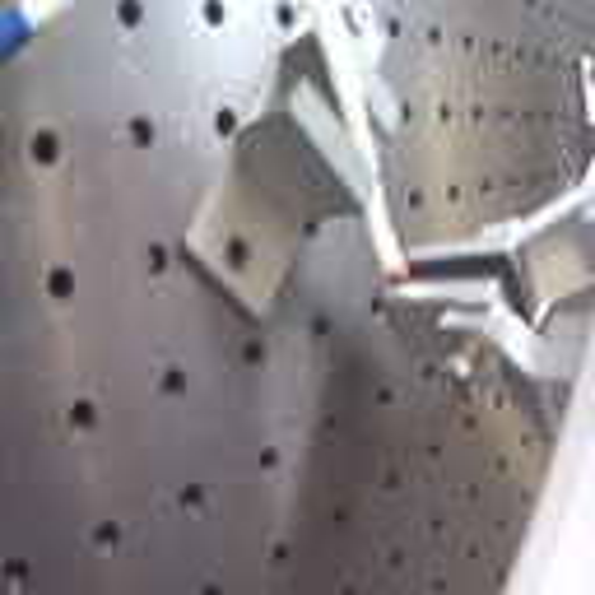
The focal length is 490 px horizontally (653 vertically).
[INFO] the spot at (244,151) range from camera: 130 mm
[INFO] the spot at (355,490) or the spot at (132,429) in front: the spot at (132,429)
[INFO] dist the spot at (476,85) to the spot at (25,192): 180 mm
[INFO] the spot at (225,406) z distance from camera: 132 mm
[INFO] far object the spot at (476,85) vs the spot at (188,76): the spot at (476,85)
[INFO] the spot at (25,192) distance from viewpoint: 100 mm
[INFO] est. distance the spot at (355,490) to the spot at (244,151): 92 mm
